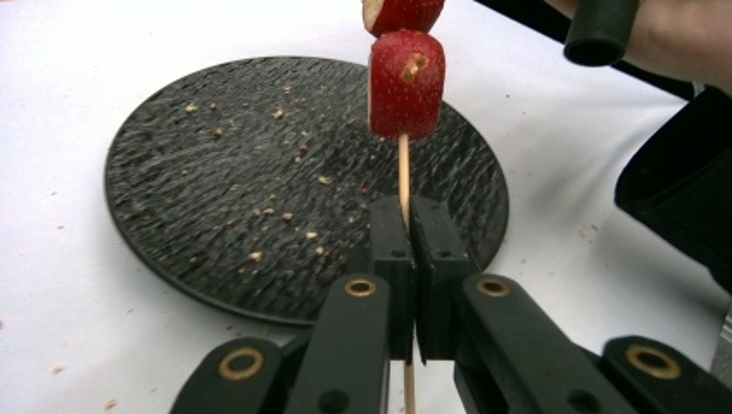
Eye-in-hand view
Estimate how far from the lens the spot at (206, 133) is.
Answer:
The spot at (206, 133) sits about 213 millimeters away.
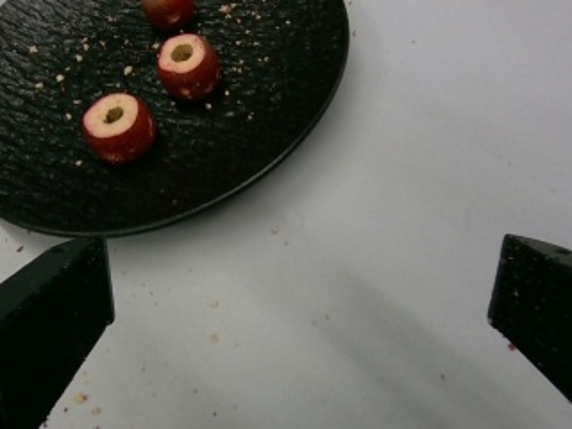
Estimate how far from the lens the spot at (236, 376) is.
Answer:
The spot at (236, 376) sits about 143 millimeters away.
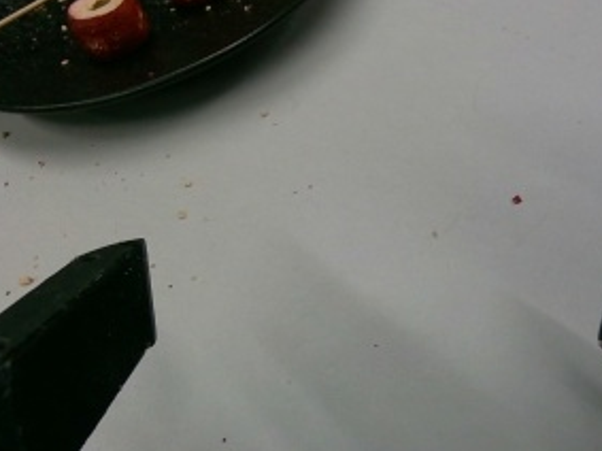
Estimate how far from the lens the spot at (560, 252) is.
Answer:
The spot at (560, 252) sits about 120 millimeters away.
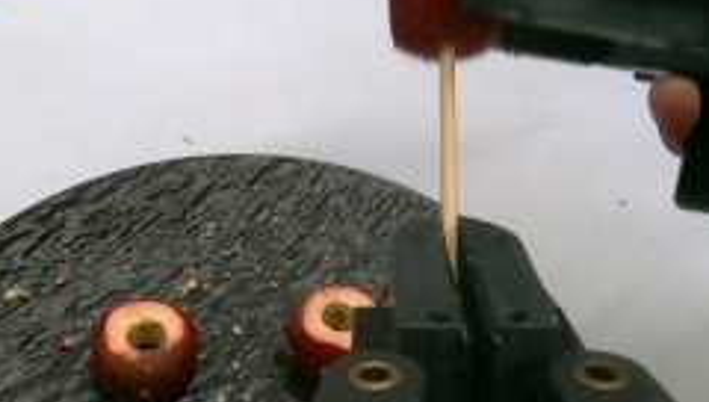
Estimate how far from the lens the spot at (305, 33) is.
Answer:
The spot at (305, 33) sits about 376 millimeters away.
